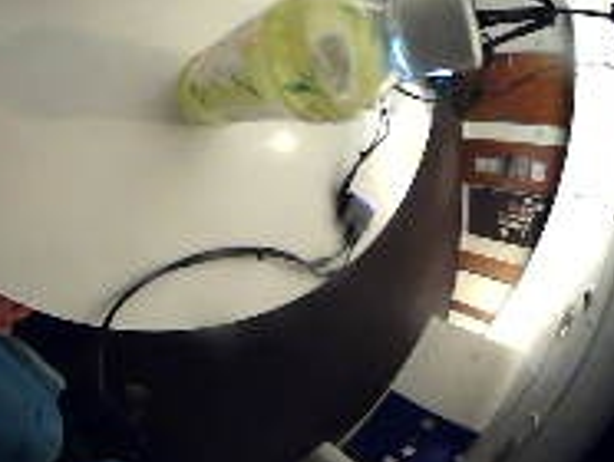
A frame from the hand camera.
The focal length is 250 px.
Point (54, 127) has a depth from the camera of 0.109 m.
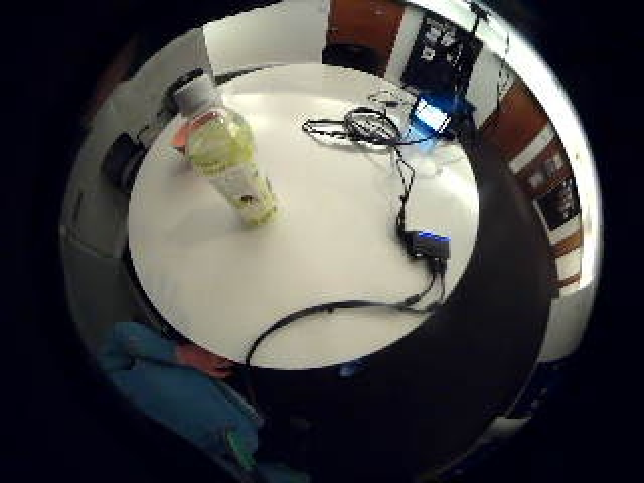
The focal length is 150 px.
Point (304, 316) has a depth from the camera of 0.211 m.
